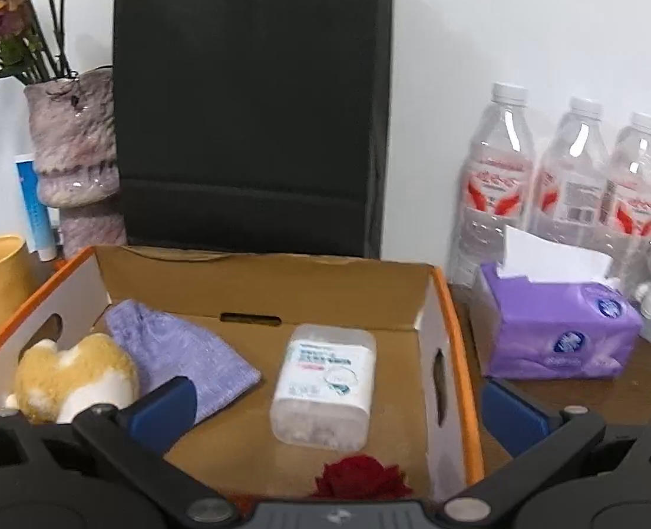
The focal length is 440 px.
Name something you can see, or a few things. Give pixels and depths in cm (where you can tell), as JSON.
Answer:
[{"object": "clear plastic case", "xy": [326, 383]}, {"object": "lilac pouch", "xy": [187, 354], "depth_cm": 33.2}, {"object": "red rose", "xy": [361, 478]}]

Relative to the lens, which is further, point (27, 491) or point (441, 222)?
point (441, 222)

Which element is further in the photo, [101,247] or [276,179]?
[101,247]

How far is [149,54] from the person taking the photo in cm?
34.1

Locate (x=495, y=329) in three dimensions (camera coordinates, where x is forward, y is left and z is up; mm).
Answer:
(326, -134, -51)

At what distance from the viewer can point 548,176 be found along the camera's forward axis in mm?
376

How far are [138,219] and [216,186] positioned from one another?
10.4cm

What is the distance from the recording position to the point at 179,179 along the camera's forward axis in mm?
387

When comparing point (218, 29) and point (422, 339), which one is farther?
point (422, 339)

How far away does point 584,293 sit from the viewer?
32.4 cm

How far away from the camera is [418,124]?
0.43m

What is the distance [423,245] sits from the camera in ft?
1.61

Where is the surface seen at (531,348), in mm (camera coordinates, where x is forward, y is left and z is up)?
(320, -165, -67)

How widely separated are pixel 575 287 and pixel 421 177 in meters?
0.20

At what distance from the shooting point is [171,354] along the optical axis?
1.089ft

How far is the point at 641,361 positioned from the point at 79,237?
2.097 feet

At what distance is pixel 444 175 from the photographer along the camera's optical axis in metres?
0.45

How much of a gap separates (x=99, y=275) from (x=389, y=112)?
1.096ft
